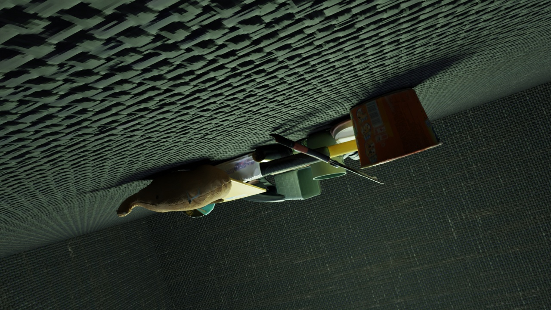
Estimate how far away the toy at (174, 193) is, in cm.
78.4
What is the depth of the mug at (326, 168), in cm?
97.5
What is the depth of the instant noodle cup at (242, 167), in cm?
100.3
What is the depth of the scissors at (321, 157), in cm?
72.9
